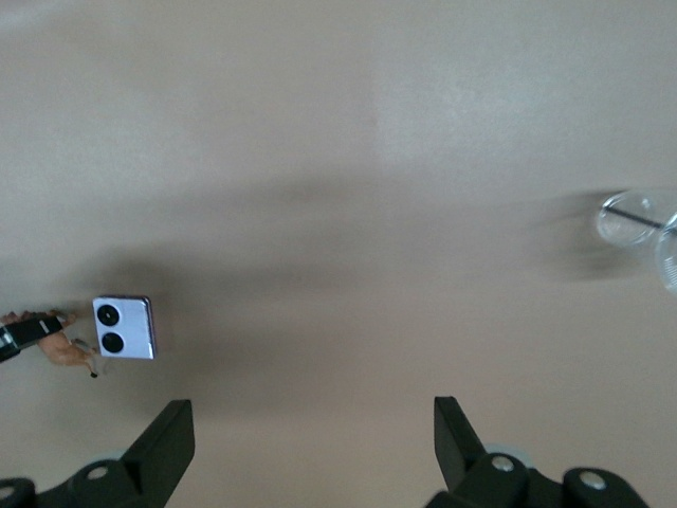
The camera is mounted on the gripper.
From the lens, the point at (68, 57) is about 48.1 cm away.
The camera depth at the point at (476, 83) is 43.5 cm.
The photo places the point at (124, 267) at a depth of 54.3 cm.
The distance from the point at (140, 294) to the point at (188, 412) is 45.7 cm.
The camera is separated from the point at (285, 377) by 55.6 cm.
